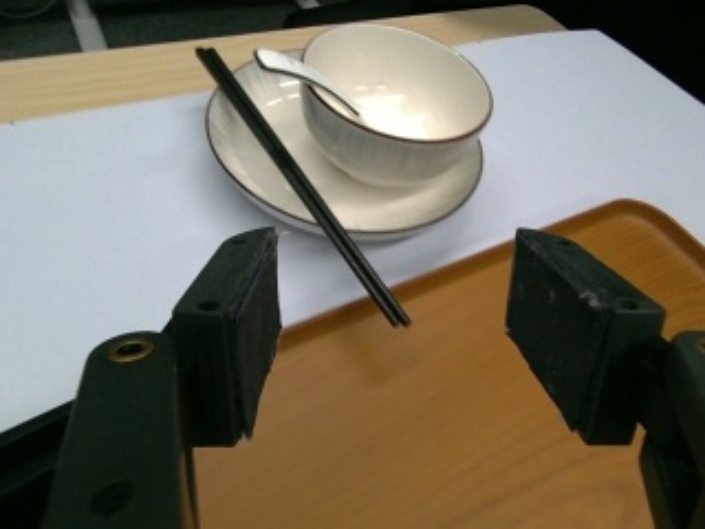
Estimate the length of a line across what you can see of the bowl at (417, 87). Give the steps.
Actual size ≈ 11.1 cm
Edge pixels: (302, 103), (492, 103)
Size in pixels = 492 − 302 = 190 px
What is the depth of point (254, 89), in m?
0.32
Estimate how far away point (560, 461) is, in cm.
23.0
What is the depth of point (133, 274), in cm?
24.7
